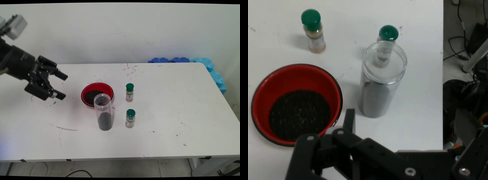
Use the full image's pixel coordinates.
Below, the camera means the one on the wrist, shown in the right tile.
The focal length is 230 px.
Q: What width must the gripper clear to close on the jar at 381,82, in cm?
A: 6
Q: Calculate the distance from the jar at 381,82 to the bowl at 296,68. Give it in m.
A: 0.20
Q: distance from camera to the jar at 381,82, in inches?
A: 12
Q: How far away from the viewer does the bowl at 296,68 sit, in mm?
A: 432
